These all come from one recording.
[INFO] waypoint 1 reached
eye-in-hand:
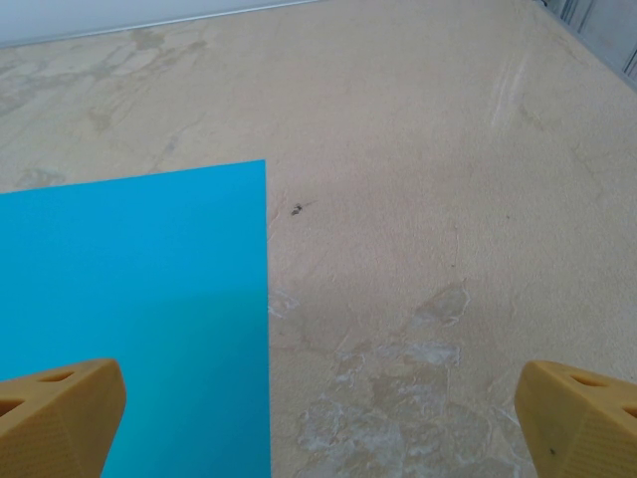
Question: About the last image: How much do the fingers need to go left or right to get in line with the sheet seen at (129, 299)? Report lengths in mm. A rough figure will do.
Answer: 88 left

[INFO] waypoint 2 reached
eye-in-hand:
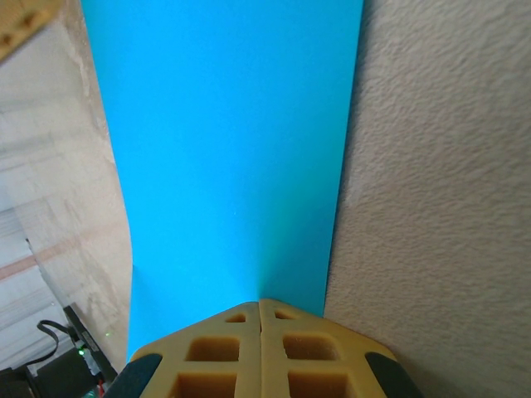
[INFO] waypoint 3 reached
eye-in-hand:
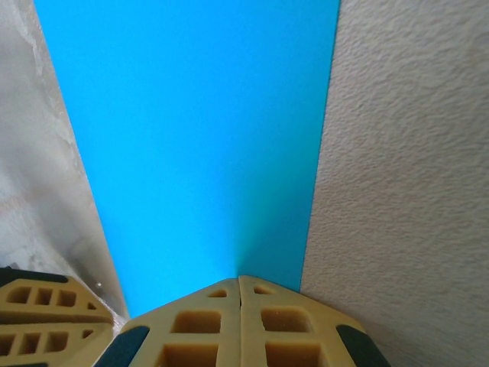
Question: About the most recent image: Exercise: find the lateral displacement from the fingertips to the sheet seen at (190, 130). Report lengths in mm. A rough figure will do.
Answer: 14 left

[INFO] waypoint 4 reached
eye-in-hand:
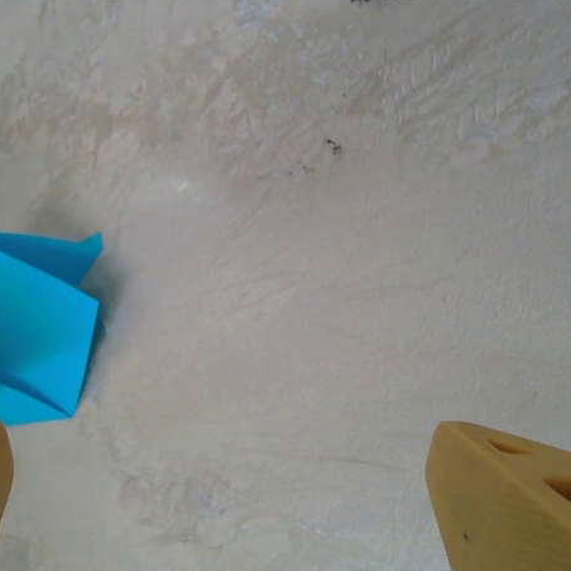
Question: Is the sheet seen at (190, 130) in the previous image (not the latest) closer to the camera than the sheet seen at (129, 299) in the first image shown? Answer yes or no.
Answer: yes

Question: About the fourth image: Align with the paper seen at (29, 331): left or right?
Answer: left

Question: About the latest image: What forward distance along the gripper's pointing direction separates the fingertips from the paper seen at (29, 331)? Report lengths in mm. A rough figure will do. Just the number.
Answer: 195

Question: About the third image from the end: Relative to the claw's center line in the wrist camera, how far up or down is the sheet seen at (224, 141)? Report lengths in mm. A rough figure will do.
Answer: 50 up

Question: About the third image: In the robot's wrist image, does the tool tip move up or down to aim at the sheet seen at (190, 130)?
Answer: up

